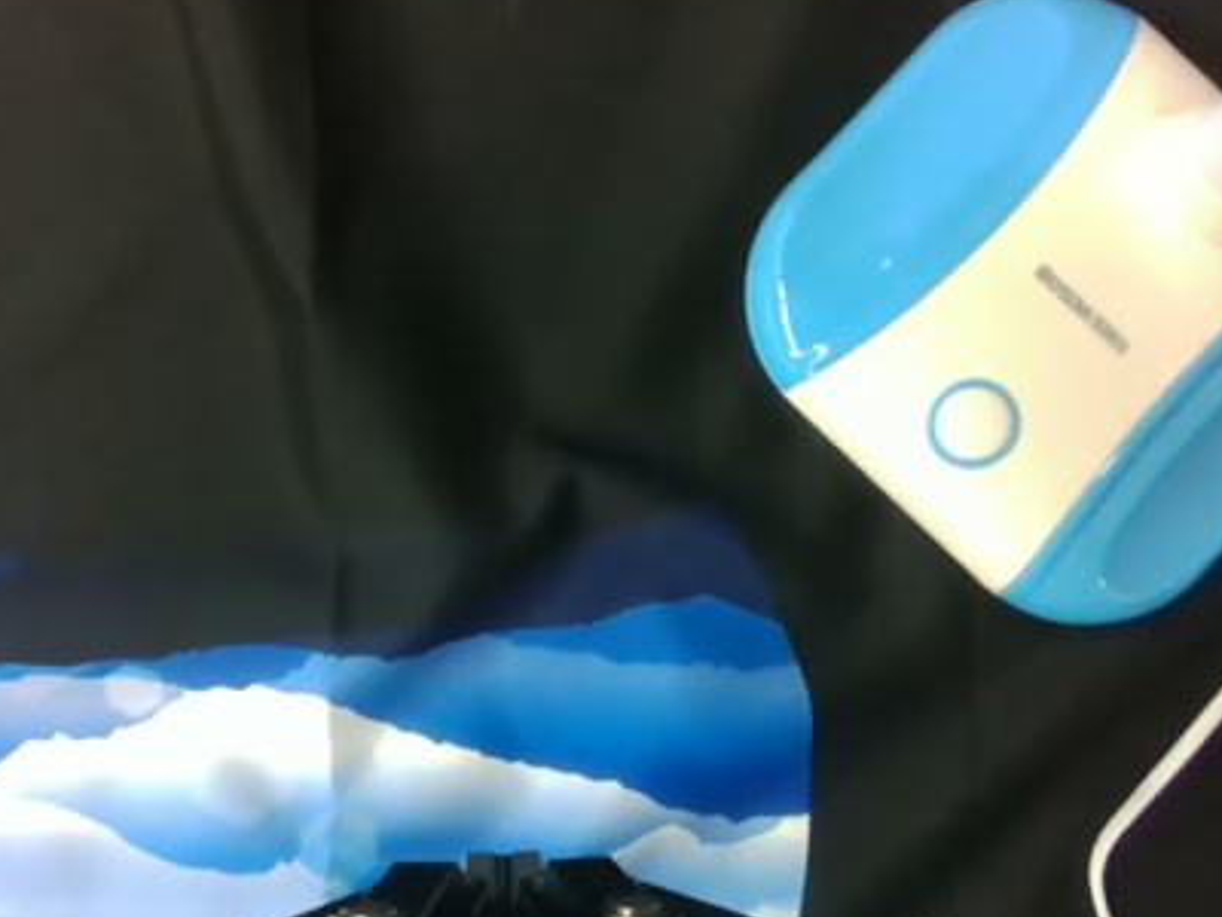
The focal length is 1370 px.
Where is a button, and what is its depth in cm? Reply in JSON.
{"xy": [969, 417], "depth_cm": 40.9}
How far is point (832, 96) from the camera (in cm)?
43.4
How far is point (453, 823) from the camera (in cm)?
43.4
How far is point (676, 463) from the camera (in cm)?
43.5
